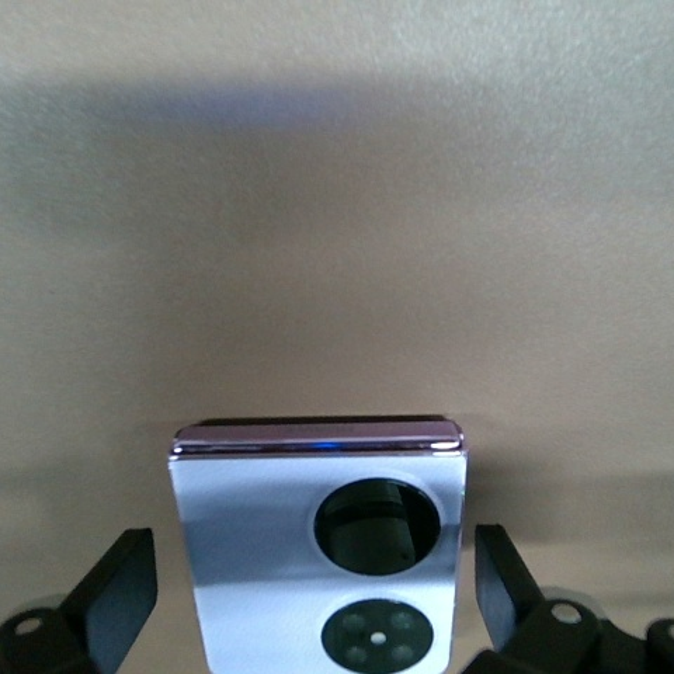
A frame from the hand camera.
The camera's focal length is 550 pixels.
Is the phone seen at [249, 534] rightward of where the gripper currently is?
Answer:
No
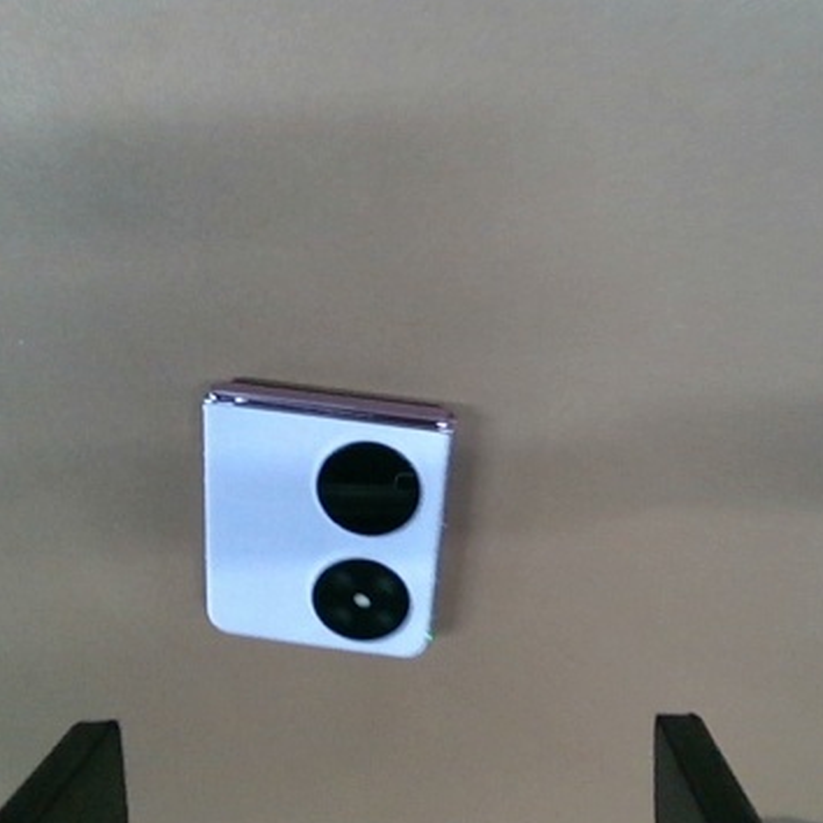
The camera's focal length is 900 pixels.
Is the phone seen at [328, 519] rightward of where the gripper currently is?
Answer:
No
